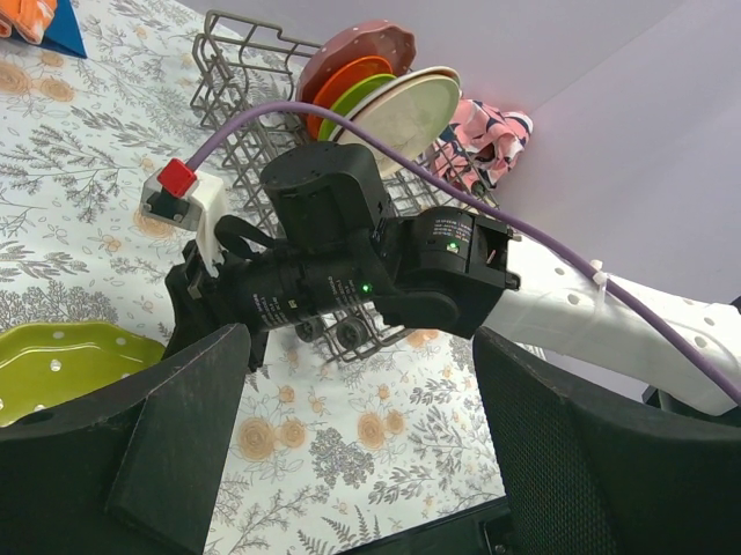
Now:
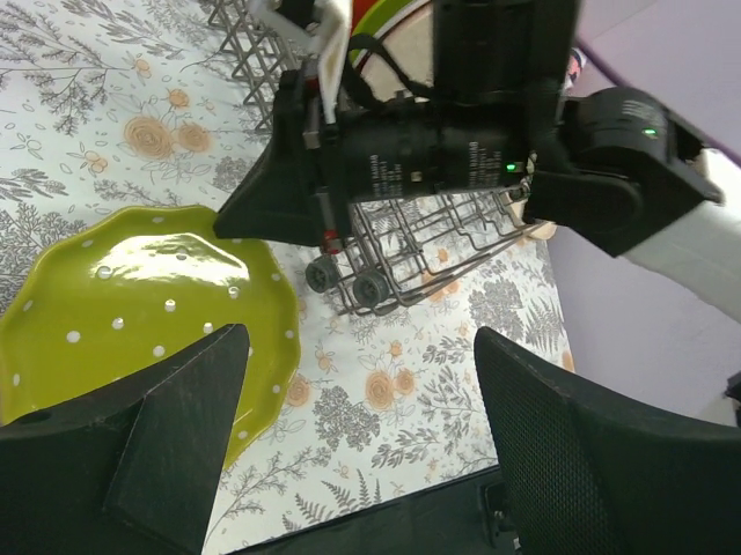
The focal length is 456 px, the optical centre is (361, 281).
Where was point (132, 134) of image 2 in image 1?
[140, 219]
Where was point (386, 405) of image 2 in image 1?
[378, 444]
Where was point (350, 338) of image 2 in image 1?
[339, 383]
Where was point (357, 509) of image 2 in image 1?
[357, 544]
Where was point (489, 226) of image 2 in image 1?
hidden
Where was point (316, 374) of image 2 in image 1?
[310, 417]
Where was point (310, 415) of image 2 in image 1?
[307, 455]
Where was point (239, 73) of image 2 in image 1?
[227, 162]
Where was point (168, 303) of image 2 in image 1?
hidden
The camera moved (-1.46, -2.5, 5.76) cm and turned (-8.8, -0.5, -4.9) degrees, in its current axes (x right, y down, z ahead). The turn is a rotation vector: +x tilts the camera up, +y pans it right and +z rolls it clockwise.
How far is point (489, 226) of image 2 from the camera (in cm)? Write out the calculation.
Match in image 1: hidden, so can't triangulate
Depth: about 73.2 cm
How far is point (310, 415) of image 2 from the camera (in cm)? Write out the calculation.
Match in image 1: (307, 455)
Lens distortion: small
Without the rotation = (307, 455) rotated by (8.8, 0.5, 4.9) degrees = (302, 374)
Disparity in y = 374 - 415 = -41 px
Pixels from centre = 374 - 281 = 93 px
Depth = (focal length * move down - pixels from centre * move ahead) / disparity = (456 * (-2.5) - 93 * 5.76) / (-41) = (-1140 - 535.68) / (-41) = -1675.68 / (-41) = 40.9 cm
